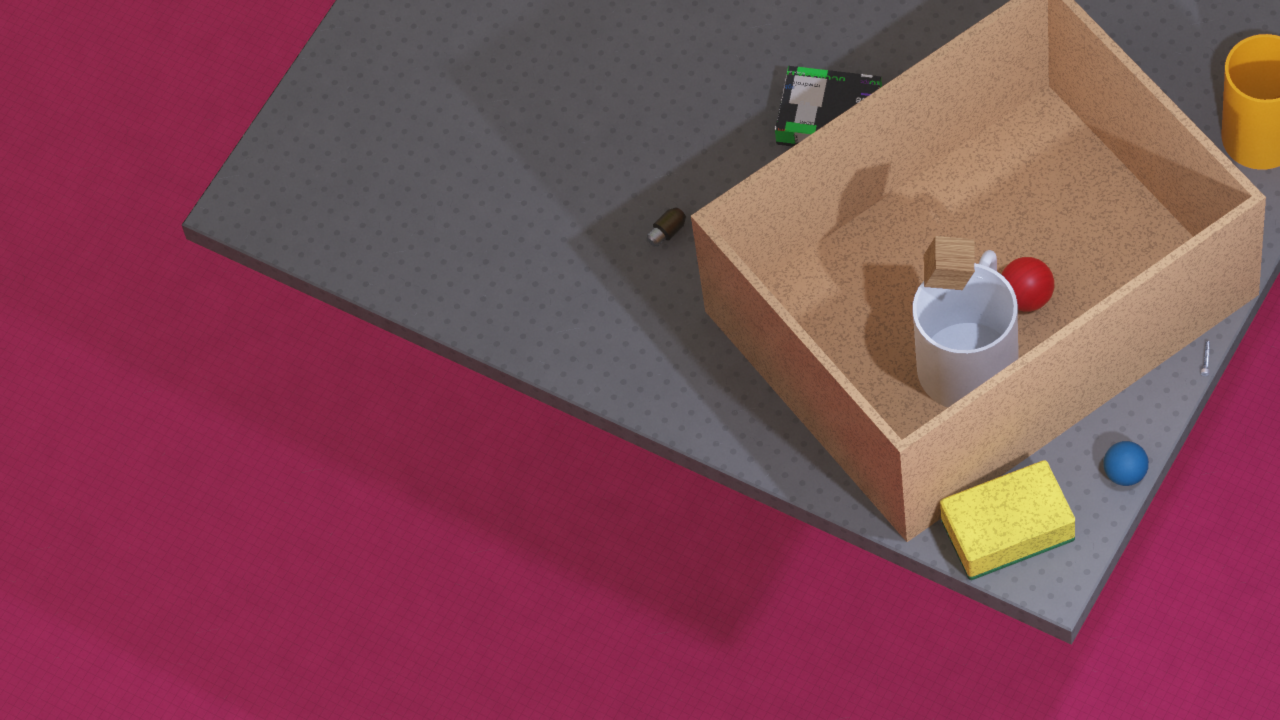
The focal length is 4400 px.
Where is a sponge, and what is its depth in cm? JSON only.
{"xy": [1007, 520], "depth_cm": 382.5}
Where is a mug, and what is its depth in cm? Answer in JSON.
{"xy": [965, 333], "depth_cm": 395.8}
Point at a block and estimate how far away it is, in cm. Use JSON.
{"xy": [949, 263], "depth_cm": 382.5}
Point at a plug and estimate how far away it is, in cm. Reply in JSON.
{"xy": [666, 226], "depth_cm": 402.4}
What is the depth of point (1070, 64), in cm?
400.2
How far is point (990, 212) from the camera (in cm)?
402.1
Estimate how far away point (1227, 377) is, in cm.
495.1
